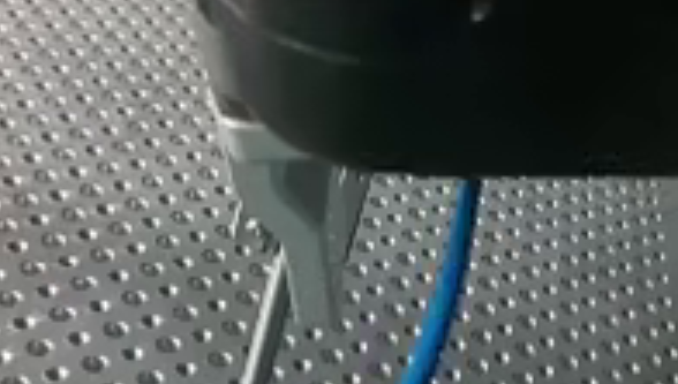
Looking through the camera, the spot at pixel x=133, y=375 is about 39 cm away.
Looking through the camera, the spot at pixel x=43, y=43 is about 57 cm away.
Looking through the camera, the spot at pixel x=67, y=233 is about 44 cm away.
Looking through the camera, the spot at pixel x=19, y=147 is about 49 cm away.
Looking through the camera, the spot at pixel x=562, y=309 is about 48 cm away.
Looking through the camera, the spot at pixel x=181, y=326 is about 41 cm away.
